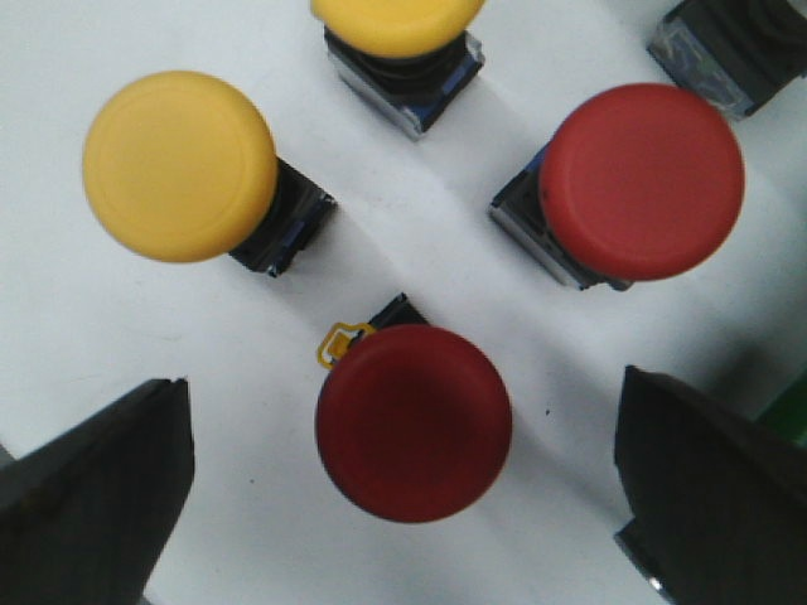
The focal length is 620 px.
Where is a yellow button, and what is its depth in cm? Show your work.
Location: (180, 160)
Edges: (83, 167), (276, 167)
Size in pixels = 276 - 83 = 193 px
True size ≈ 3.7 cm
Depth = focal length * true size / size in pixels = 620 * 3.7 / 193 = 11.9 cm
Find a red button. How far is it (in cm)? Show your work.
Location: (412, 412)
Edges: (414, 325), (414, 521)
Size in pixels = 521 - 325 = 196 px
True size ≈ 3.7 cm
Depth = focal length * true size / size in pixels = 620 * 3.7 / 196 = 11.7 cm
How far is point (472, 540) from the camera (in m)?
0.191
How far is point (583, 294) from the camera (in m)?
0.191
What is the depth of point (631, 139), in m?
0.118
